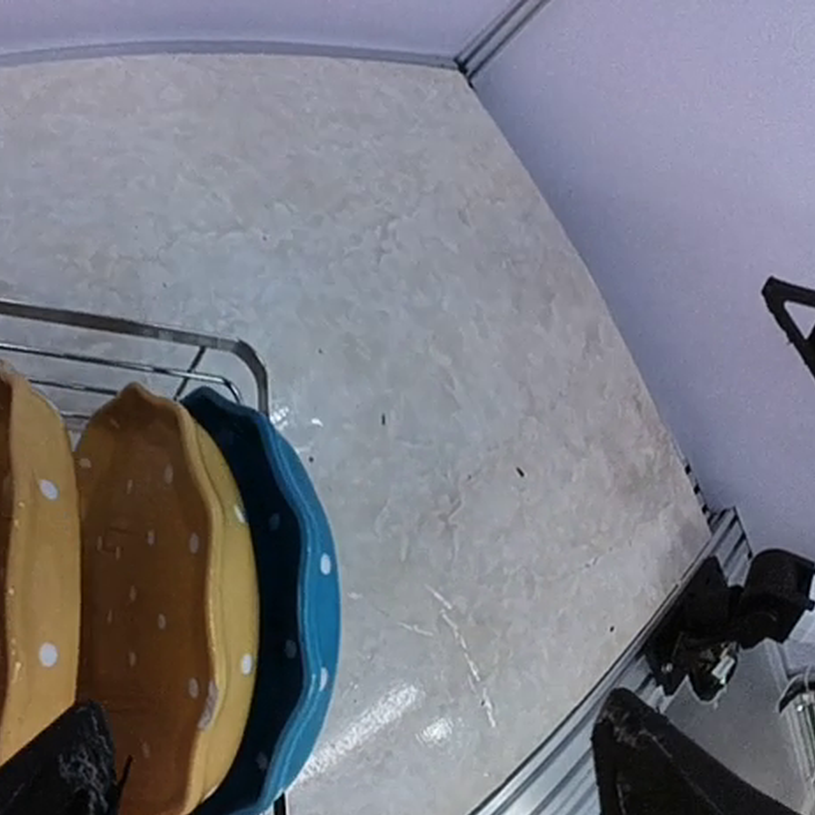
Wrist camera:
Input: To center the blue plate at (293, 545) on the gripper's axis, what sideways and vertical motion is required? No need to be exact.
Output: Left by 17 mm / down by 35 mm.
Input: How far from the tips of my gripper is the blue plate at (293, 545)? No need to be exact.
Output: 106 mm.
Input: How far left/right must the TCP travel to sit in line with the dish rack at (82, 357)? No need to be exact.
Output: Left by 170 mm.
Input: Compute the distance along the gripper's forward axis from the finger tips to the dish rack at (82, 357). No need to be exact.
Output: 298 mm.
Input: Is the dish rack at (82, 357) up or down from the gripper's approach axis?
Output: Down.
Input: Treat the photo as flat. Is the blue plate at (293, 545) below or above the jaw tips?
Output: Above.
